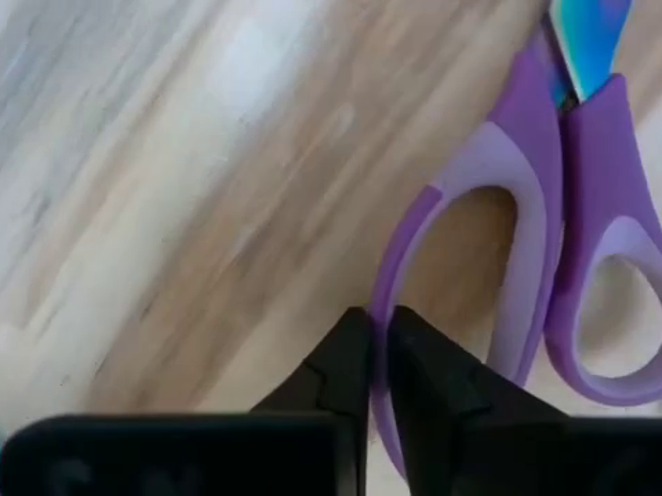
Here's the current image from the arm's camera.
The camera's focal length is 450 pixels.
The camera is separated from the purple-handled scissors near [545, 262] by 9.6 centimeters.
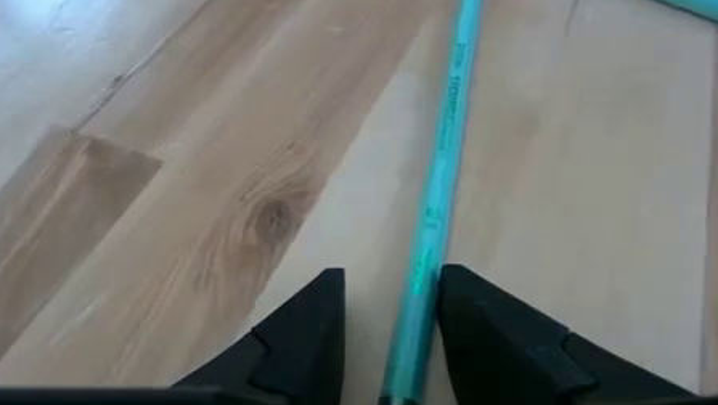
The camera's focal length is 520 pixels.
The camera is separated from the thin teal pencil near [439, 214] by 11.5 centimeters.
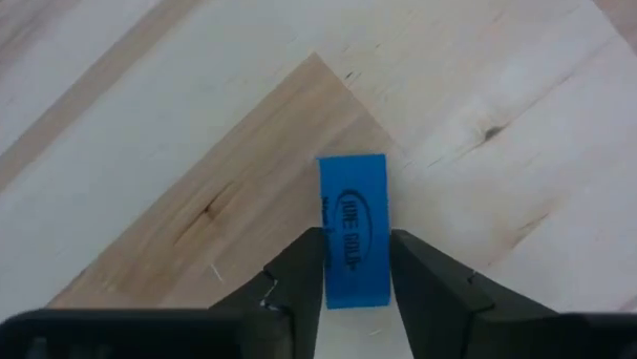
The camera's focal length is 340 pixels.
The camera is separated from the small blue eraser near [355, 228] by 8.9 centimeters.
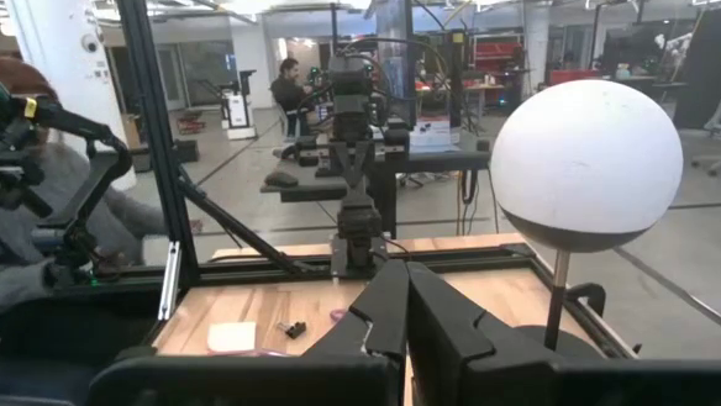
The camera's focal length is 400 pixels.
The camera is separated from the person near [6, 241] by 83.8 centimeters.
